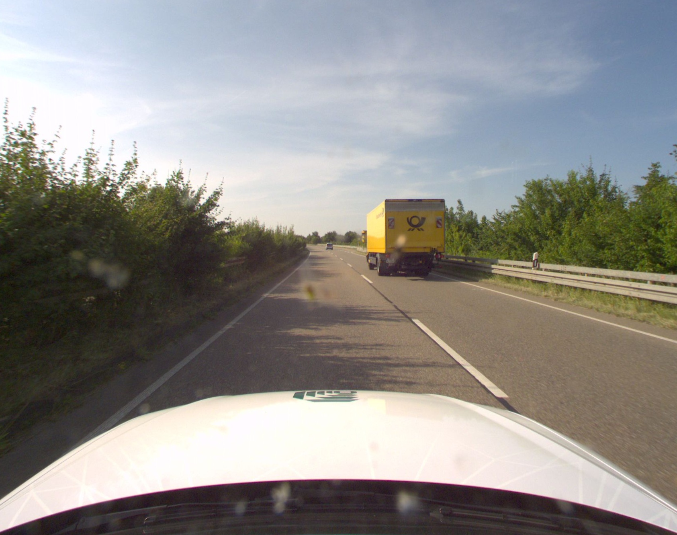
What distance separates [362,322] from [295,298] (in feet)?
12.6

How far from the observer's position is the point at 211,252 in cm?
1023

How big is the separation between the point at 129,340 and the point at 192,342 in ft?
3.06

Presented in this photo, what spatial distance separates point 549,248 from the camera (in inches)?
724

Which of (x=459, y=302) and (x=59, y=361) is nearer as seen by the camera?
(x=59, y=361)

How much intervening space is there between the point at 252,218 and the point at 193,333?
15892 mm

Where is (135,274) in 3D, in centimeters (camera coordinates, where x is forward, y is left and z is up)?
(625, 335, -11)

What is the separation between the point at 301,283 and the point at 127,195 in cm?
1010

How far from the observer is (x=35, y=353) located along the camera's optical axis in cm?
453

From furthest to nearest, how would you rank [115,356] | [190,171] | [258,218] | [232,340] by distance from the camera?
[258,218] > [190,171] > [232,340] > [115,356]

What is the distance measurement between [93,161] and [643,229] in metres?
15.7

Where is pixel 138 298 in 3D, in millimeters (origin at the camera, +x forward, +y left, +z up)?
(6963, 3659, -562)

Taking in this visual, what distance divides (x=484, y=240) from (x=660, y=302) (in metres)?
21.4

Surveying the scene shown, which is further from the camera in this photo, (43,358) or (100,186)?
(100,186)

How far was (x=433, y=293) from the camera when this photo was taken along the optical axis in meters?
12.4

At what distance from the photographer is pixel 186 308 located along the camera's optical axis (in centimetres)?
824

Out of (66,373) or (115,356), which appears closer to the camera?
(66,373)

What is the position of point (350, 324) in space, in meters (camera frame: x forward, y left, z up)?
(7.55, -0.21, -1.06)

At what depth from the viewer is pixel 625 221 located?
1372 centimetres

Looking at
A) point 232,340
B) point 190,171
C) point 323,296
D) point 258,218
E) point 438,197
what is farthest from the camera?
point 258,218

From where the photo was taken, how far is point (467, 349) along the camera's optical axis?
5.80m

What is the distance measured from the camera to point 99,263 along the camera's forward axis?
471 centimetres

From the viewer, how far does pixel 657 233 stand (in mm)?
12277
